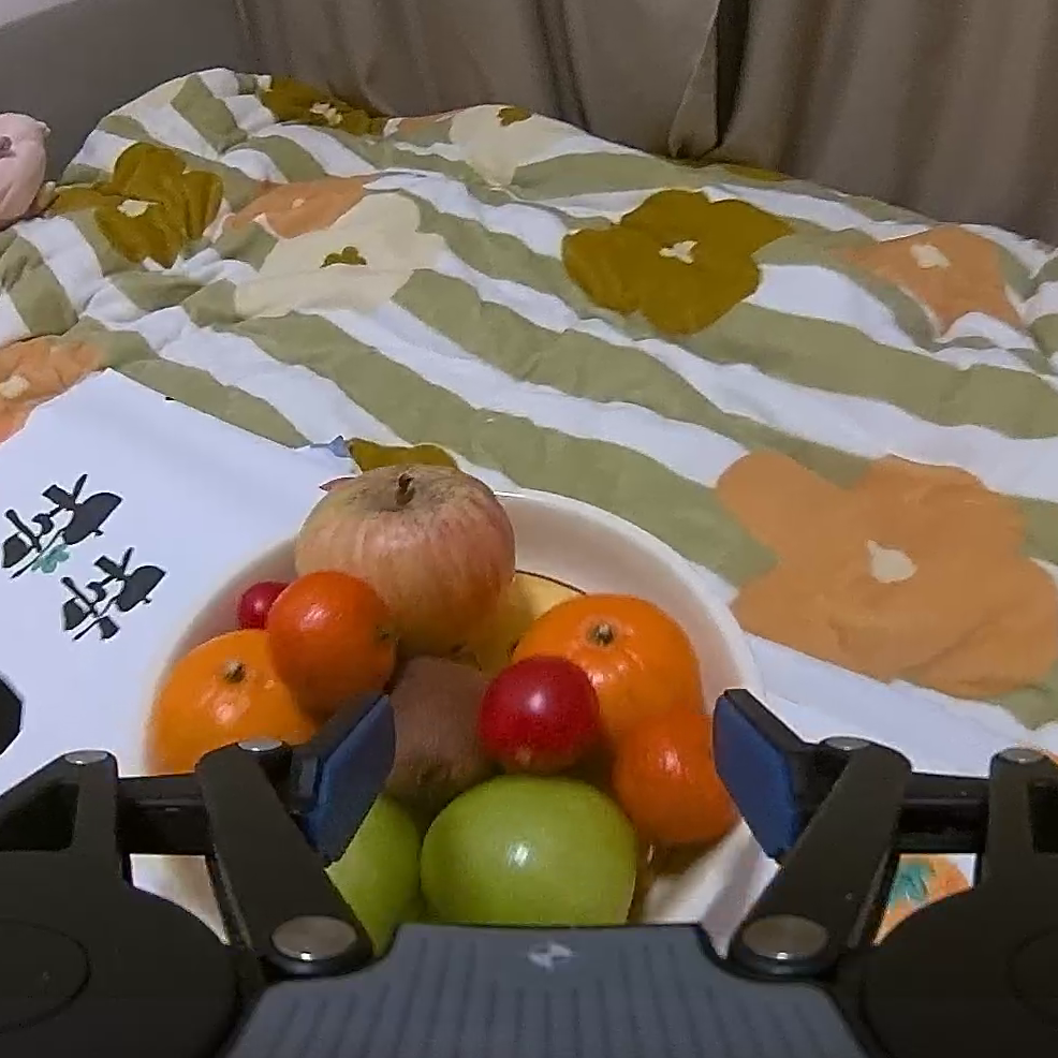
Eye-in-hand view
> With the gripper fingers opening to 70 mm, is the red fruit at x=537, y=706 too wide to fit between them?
no
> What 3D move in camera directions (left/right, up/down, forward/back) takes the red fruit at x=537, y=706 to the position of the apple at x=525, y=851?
left by 3 mm / down by 32 mm / back by 20 mm
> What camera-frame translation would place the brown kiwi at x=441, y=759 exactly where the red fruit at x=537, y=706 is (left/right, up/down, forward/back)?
right by 25 mm / up by 15 mm / back by 1 mm
